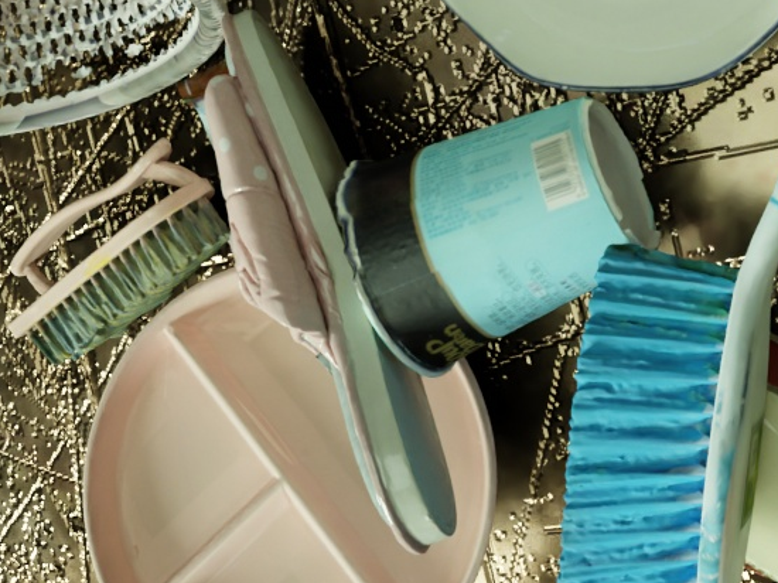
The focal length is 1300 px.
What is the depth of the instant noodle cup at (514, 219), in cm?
59.6
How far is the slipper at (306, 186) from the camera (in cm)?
61.5
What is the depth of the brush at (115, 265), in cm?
71.0
